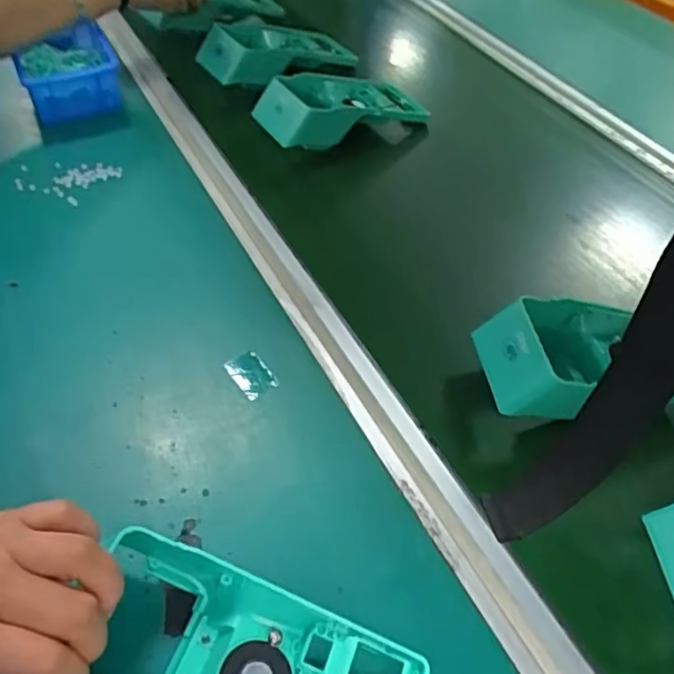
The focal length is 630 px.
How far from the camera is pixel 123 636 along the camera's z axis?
1.092ft

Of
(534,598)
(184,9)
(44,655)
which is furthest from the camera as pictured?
(184,9)

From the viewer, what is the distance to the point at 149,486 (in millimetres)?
393

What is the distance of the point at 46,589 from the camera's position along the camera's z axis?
27.9 centimetres

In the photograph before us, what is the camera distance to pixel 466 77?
0.658m

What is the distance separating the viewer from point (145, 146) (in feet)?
2.058

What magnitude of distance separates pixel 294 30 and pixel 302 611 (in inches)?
23.67

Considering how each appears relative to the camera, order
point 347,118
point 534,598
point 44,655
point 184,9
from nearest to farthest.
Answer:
point 44,655
point 534,598
point 347,118
point 184,9

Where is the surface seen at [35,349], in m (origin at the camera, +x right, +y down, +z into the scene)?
(-0.234, 0.010, 0.487)

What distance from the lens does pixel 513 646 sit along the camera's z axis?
34.1 cm

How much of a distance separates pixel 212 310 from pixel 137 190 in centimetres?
17.2

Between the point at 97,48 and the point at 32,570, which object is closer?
the point at 32,570

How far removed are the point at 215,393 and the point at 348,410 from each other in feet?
0.317

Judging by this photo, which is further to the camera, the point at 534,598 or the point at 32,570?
the point at 534,598

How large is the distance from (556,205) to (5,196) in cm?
64.8

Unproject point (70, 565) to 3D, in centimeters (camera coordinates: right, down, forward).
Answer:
(-12.1, 10.3, 28.4)

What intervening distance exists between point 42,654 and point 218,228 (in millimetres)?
393

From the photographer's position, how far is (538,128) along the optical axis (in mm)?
742

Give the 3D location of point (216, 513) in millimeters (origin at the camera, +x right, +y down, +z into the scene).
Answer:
(-74, 108, 385)

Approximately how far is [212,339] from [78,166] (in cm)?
25.0

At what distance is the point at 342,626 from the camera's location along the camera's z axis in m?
0.317

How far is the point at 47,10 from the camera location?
2.252 feet

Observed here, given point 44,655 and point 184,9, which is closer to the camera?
point 44,655
